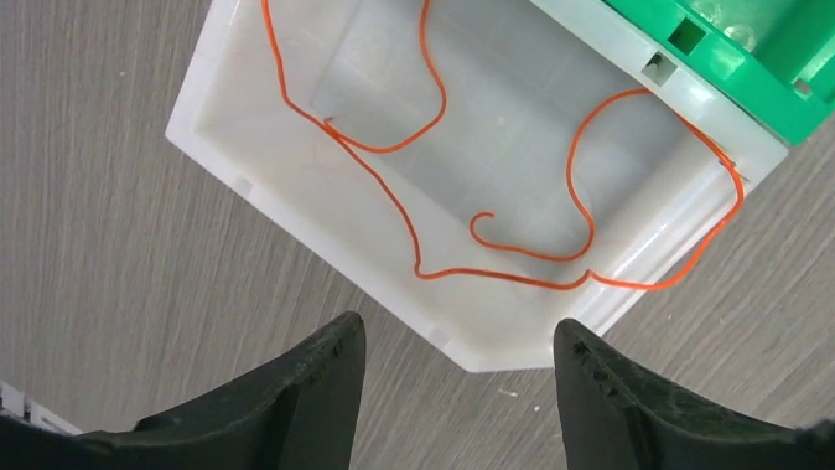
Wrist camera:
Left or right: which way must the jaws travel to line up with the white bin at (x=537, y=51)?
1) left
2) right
2
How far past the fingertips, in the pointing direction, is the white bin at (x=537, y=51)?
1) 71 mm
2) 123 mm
2
